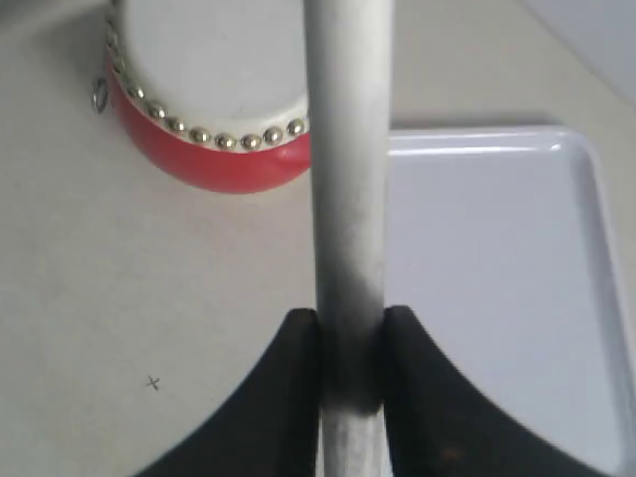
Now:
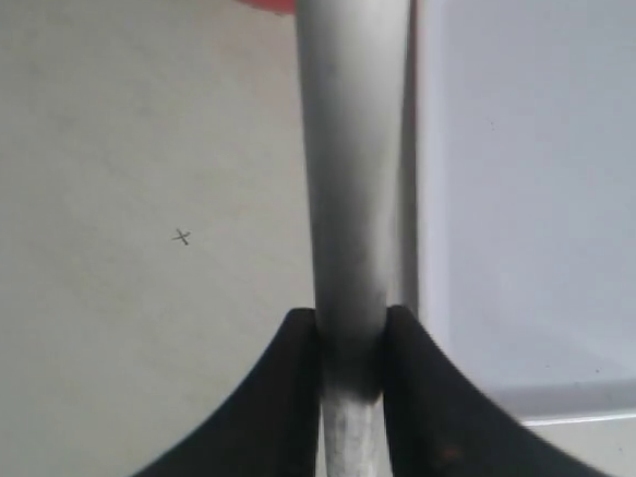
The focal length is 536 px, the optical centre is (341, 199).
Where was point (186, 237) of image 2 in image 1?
[156, 383]
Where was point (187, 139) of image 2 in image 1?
[159, 292]
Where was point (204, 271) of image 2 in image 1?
[173, 410]
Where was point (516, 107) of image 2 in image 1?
[431, 248]
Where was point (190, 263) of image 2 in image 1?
[160, 404]
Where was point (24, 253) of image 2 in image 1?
[9, 406]
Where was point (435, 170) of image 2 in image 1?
hidden
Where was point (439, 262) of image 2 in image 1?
hidden
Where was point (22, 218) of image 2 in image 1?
[10, 373]
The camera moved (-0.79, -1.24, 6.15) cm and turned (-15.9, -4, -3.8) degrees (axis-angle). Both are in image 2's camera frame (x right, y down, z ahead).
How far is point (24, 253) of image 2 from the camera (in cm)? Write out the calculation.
In image 1: (9, 406)
Lens distortion: small
Corrected for the turn = (9, 406) rotated by (15.9, 4, 3.8) degrees = (69, 225)
Shift in x = 69 − 24 = 45 px
Pixels from centre = 69 − 341 = -272 px
Depth = (focal length × move right − pixels from centre × move ahead) / shift = (536 × (-0.79) − (-272) × 6.15) / 45 = (-423.44 − (-1672.8)) / 45 = 1249.36 / 45 = 27.8 cm
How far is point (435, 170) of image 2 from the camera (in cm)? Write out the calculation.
In image 1: hidden, so can't triangulate
Depth ≈ 29.7 cm
